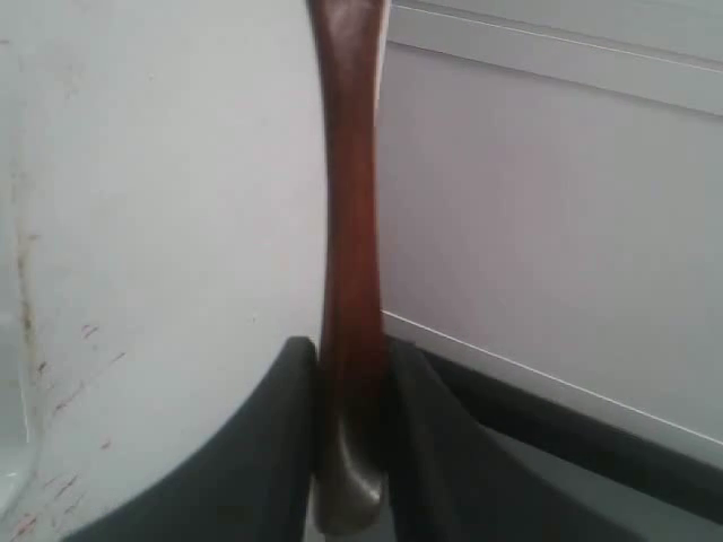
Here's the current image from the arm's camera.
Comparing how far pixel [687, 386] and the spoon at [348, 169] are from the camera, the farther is pixel [687, 386].
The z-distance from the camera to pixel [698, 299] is 86 centimeters.
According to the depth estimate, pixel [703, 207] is 79 centimeters from the camera.
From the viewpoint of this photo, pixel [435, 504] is 8 centimeters away.
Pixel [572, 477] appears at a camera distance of 107 centimeters.
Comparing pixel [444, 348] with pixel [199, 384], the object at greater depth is pixel [444, 348].
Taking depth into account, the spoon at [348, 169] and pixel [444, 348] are 105 centimeters apart.
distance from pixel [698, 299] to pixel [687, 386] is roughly 18 centimeters
